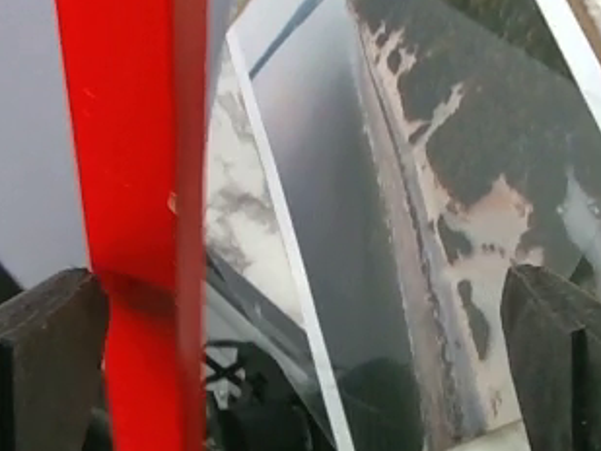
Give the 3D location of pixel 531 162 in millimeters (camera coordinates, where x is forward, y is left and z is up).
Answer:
(410, -126, 35)

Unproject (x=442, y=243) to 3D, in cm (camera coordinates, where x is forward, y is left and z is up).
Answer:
(46.7, -8.7, -1.1)

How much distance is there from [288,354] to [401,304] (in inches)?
5.68

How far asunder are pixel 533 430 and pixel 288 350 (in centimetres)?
48.5

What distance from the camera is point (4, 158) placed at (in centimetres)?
68.4

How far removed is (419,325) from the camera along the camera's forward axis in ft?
1.586

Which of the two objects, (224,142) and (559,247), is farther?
(224,142)

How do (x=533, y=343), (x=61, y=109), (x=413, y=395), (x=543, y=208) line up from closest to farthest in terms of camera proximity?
(x=533, y=343)
(x=543, y=208)
(x=413, y=395)
(x=61, y=109)

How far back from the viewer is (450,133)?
460mm

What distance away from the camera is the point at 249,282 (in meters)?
0.661

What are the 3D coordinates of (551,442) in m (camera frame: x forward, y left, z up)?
(0.120, -0.040, -0.034)

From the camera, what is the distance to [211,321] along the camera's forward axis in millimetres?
720

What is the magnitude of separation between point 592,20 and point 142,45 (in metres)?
0.324

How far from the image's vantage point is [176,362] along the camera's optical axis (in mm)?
171

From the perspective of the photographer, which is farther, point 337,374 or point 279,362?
point 279,362

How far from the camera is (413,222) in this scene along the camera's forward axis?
1.600ft

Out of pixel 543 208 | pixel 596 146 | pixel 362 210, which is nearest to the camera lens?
pixel 596 146

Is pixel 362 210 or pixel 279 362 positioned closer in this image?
pixel 362 210

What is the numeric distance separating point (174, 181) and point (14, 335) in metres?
0.040

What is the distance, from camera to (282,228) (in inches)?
24.23

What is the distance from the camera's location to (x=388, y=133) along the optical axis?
1.669 feet

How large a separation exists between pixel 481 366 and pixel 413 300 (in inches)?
2.59
